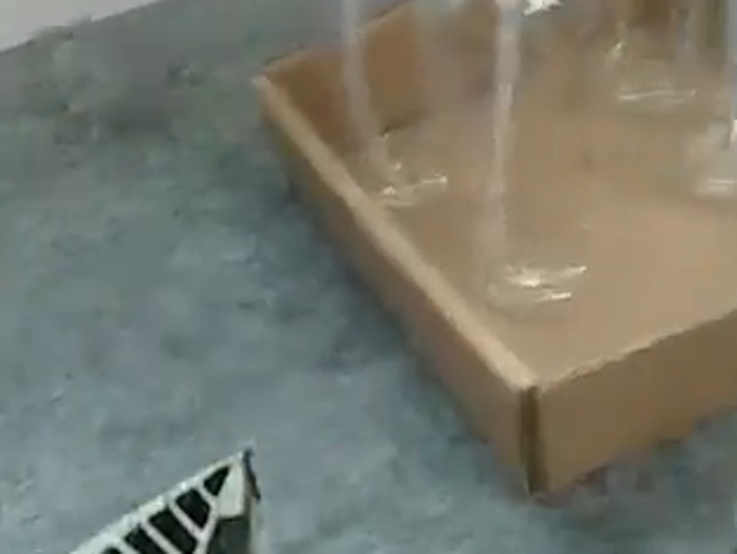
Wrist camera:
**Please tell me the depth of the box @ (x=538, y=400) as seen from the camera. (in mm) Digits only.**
221

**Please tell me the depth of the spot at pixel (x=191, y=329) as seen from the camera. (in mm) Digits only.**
307

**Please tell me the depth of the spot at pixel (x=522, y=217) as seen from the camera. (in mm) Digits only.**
316

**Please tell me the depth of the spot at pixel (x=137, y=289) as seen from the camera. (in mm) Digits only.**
323

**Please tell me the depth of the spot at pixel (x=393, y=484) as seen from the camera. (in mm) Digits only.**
257

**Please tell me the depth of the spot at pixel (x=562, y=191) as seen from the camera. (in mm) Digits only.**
321

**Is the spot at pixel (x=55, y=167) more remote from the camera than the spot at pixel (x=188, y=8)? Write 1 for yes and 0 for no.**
0

